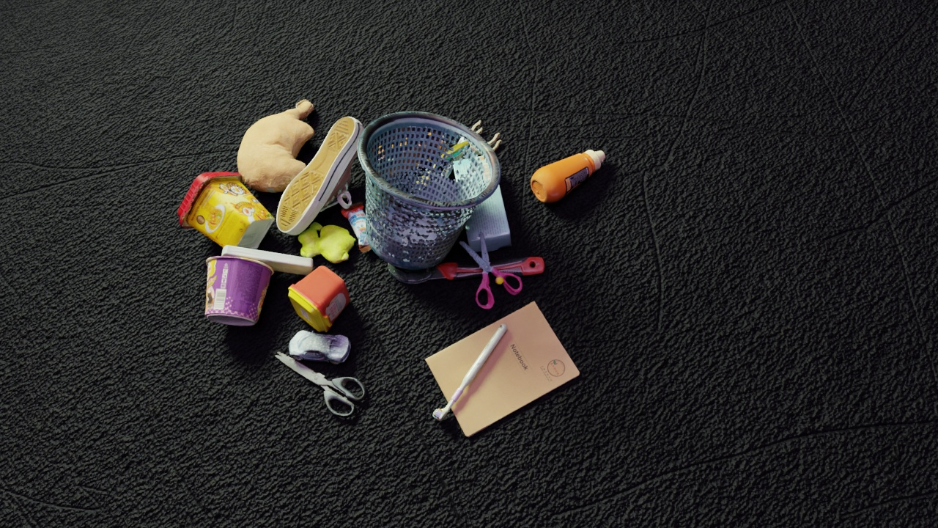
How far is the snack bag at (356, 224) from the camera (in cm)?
121.0
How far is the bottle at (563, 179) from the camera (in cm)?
120.9
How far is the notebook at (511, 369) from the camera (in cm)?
109.0
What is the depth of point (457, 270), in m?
1.158
